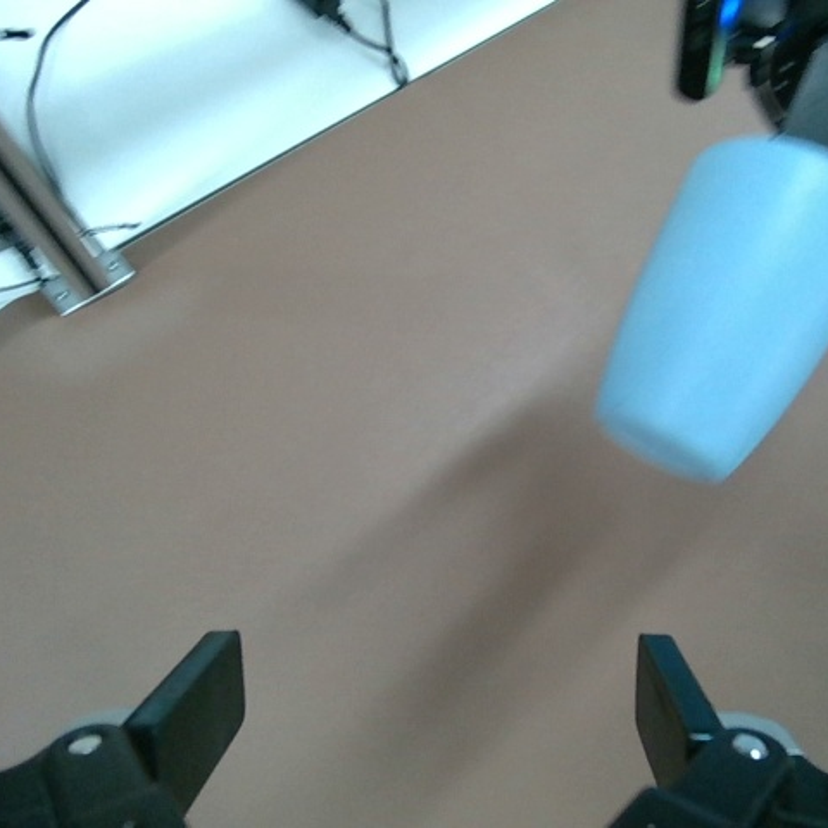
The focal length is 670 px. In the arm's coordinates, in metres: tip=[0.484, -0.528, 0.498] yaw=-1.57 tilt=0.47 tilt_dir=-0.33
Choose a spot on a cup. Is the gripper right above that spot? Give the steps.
Cup: at (744, 309)
Where the gripper would land: (389, 670)
Error right in the picture ≈ 0.121 m
Error up in the picture ≈ 0.129 m
Picture right, in the arm's axes = (cos(yaw), sin(yaw)) = (cos(-1.57), sin(-1.57)) = (0.001, -1.000)
Picture up, in the arm's axes = (-sin(yaw), cos(yaw)) = (1.000, 0.001)
Move = error right · picture right + error up · picture up = 0.121 · (0.001, -1.000) + 0.129 · (1.000, 0.001) = (0.129, -0.121) m
New position = tip + move = (0.484, -0.528) + (0.129, -0.121) = (0.613, -0.649) m
Distance to move = √(0.129² + (-0.121)²) = 0.177 m
Lined up (within 0.02 m)? 0.177 ≥ 0.02, so no
